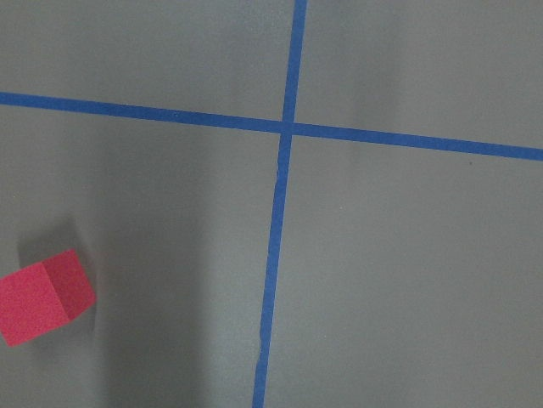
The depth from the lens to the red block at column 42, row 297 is 28.1 cm.
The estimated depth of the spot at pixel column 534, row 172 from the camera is 34.2 cm.
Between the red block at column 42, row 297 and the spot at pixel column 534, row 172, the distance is 41.1 cm.
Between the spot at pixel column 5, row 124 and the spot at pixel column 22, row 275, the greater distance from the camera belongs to the spot at pixel column 5, row 124.
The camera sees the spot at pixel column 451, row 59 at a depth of 33.0 cm.
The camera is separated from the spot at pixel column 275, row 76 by 32.6 cm.
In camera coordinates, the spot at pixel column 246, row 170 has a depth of 33.3 cm.
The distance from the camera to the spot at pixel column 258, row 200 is 33.6 cm.
